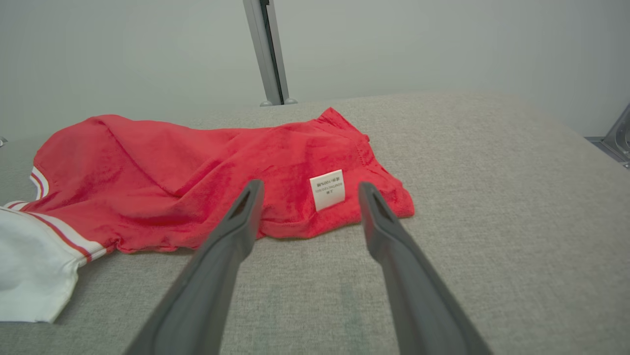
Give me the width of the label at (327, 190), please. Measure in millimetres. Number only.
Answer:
26
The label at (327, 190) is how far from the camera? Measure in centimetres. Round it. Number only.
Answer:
18
